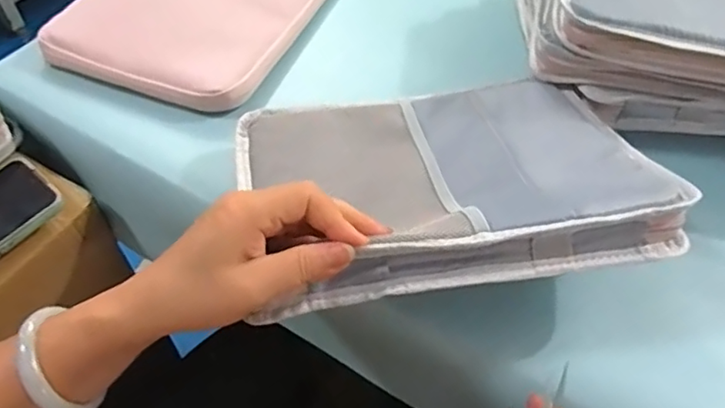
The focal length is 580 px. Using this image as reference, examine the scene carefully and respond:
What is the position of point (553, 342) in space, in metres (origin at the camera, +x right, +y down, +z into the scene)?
(0.132, 0.096, 0.397)

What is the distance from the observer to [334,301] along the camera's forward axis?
341mm

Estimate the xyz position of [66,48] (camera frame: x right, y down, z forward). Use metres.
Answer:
(-0.277, -0.145, 0.541)

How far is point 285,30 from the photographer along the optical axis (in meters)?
0.580

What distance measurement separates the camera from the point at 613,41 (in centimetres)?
44.8

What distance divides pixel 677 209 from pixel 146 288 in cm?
31.6

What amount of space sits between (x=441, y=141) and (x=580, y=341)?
7.08 inches

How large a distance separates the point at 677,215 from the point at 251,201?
25.9 cm

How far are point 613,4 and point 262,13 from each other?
0.317 meters

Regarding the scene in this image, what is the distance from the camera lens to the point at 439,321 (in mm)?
422

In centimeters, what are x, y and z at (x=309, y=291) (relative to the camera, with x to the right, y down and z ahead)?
(-3.1, 5.1, 34.0)

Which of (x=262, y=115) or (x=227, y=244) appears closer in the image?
(x=227, y=244)

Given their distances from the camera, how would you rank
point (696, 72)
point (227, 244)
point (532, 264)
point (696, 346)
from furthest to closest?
point (696, 72), point (696, 346), point (532, 264), point (227, 244)

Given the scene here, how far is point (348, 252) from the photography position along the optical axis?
32.4cm

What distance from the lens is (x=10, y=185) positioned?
491 millimetres

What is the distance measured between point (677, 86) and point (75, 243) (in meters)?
0.516

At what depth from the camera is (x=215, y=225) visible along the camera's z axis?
312mm

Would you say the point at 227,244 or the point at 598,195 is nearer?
the point at 227,244

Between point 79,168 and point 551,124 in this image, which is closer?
point 551,124

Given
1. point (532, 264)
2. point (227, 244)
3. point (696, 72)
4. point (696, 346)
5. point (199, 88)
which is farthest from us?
point (199, 88)

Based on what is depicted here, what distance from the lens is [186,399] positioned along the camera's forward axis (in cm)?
56.3

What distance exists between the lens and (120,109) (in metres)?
0.529

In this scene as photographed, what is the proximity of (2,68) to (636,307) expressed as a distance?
59.3cm
